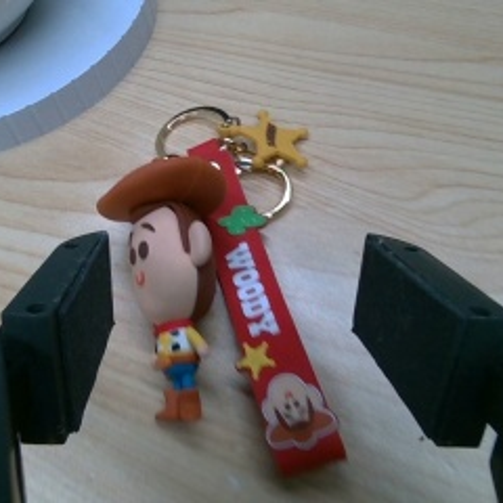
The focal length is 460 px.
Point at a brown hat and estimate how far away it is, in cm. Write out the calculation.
Position in the image: (181, 181)
Opposite edges: (106, 193), (225, 183)
Size in pixels = √((225 - 106)² + (193 - 183)²) = 119 px
True size ≈ 3.5 cm
Distance from the camera = focal length · true size / size in pixels = 460 · 3.5 / 119 = 13.5 cm
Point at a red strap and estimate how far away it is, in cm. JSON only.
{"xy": [302, 436], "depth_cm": 10.7}
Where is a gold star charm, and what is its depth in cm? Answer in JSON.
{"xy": [275, 139], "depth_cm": 16.5}
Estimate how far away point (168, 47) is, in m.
0.202
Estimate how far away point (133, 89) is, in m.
0.191
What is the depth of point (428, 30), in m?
0.191
